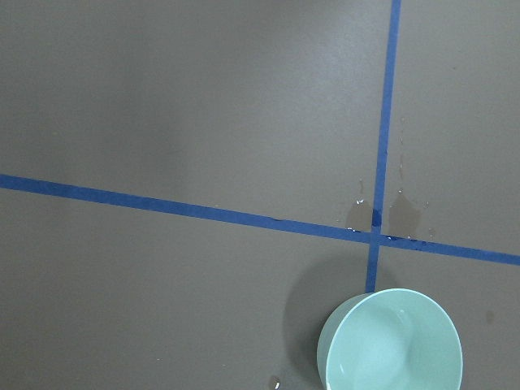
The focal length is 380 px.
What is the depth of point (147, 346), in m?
0.292
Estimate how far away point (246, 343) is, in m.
0.310
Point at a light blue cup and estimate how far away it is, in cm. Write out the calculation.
Location: (387, 339)
Edges: (319, 339), (458, 339)
Size in the image = 458 − 319 = 139 px
True size ≈ 11.4 cm
Depth = focal length × true size ÷ size in the image = 380 × 11.4 ÷ 139 = 31.2 cm
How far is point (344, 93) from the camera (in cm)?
35.3
